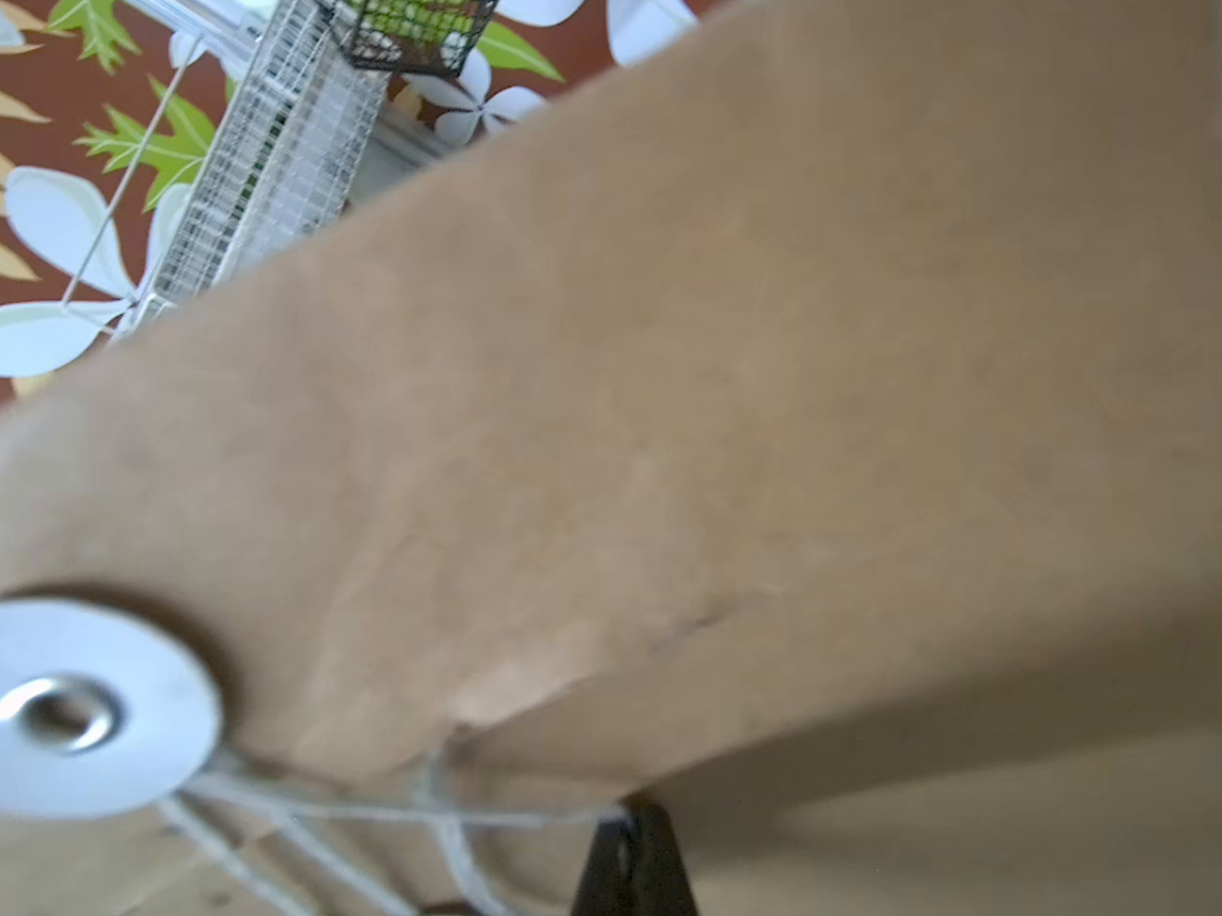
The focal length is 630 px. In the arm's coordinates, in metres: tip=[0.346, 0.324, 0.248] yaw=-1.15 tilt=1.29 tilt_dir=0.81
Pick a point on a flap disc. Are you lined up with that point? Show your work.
Flap disc: pixel (55, 706)
Going straight down, the gripper lands at: (630, 843)
Offset right in the image ≈ -0.004 m
Offset up in the image ≈ 0.006 m
Image right, in the arm's axes = (cos(yaw), sin(yaw)) = (cos(-1.15), sin(-1.15)) = (0.408, -0.913)
Image up, in the arm's axes = (-sin(yaw), cos(yaw)) = (0.913, 0.408)
Move = offset right × image right + offset up × image up = -0.004 × (0.408, -0.913) + 0.006 × (0.913, 0.408) = (0.004, 0.006) m
New position = tip + move = (0.346, 0.324) + (0.004, 0.006) = (0.350, 0.330) m
Length of the move = √(0.004² + 0.006²) = 0.007 m
Lined up (within 0.02 m)? 0.007 < 0.02, so yes
